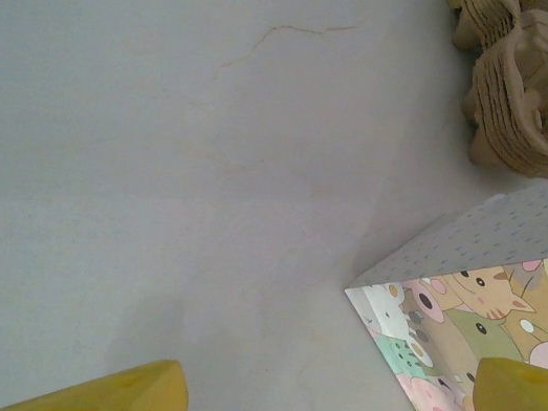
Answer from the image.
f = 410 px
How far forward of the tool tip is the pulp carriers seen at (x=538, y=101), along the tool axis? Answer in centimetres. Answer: 28.6
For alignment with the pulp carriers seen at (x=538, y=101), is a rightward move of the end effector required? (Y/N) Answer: Y.
